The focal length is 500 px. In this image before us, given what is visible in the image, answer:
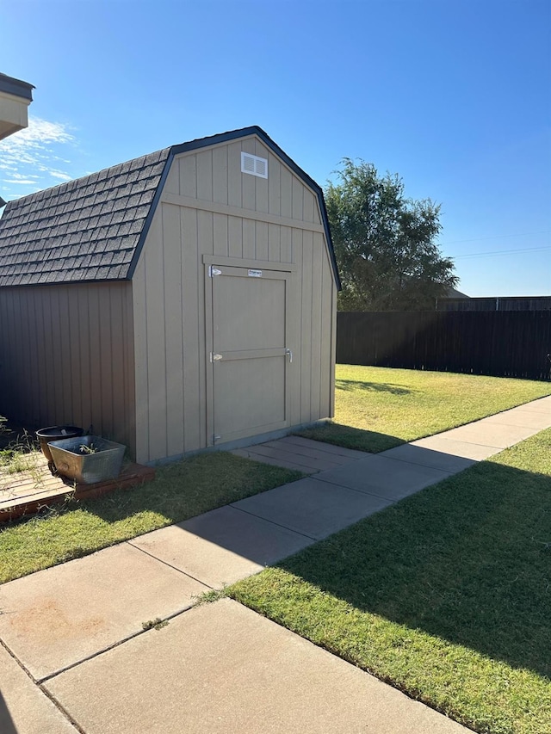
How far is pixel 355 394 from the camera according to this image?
34.2ft

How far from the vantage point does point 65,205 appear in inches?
243

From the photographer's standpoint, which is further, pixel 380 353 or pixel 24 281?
pixel 380 353

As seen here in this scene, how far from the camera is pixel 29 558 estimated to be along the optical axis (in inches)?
124

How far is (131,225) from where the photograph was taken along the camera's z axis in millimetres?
4867

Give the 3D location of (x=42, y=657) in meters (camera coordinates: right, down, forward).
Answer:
(-1.06, 1.32, 2.25)

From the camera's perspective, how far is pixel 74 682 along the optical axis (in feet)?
6.84

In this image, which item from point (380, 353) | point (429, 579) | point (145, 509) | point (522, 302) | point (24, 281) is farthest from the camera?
point (522, 302)

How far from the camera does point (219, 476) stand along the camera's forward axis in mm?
4824

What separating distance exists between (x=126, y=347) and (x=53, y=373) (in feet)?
5.81

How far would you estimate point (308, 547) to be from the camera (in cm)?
336

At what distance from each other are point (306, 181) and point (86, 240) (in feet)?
9.42

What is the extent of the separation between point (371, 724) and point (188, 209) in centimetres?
463

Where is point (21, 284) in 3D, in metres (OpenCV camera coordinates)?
(-3.15, -1.03, 6.17)

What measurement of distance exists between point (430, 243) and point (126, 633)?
932 inches

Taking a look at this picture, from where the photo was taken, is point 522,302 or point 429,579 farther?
point 522,302

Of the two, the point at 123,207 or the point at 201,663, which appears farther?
the point at 123,207

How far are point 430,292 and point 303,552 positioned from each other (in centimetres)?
2190

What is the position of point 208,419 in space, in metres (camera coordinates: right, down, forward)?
(-0.75, 0.59, 5.61)

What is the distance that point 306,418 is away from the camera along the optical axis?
700 cm

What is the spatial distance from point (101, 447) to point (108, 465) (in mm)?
371

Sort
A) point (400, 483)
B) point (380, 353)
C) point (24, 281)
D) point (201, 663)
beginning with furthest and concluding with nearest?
point (380, 353)
point (24, 281)
point (400, 483)
point (201, 663)

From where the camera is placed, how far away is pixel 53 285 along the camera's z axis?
569 cm
